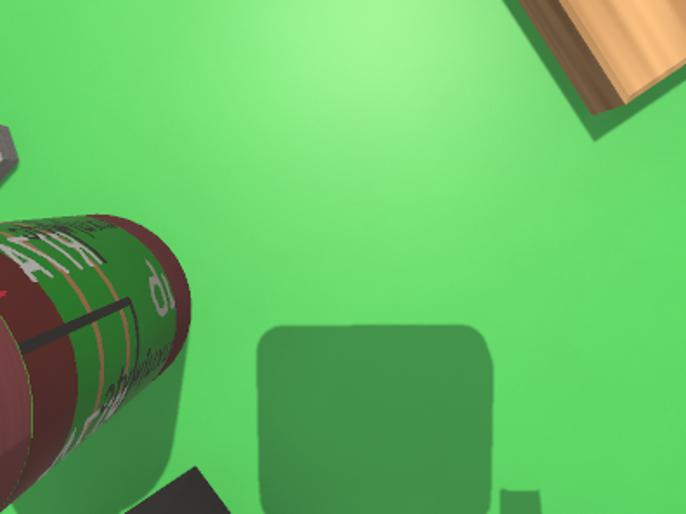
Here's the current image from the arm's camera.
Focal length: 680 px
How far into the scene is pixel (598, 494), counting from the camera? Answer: approximately 18.6 cm
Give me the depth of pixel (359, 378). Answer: approximately 18.6 cm
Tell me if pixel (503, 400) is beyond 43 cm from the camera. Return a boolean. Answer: false
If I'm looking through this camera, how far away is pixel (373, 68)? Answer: approximately 17.8 cm
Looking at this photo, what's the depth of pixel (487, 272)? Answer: approximately 18.2 cm
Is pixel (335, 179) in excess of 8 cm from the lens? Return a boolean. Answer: true
